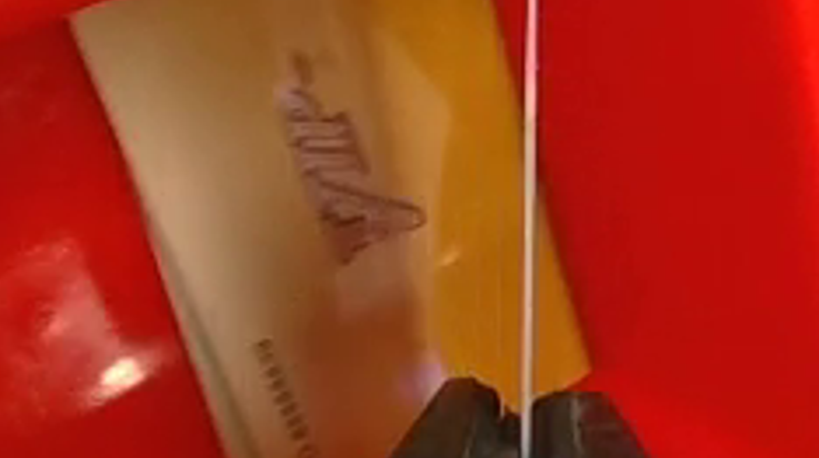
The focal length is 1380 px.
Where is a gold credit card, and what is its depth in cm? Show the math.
Position in the image: (309, 92)
Edges: (166, 268), (519, 143)
Apparent size = √((519 - 166)² + (268 - 143)²) = 374 px
True size ≈ 5.7 cm
Depth = focal length × true size / apparent size = 1380 × 5.7 / 374 = 21.0 cm
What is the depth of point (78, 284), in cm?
19.1
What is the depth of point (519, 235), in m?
0.22
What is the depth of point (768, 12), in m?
0.15
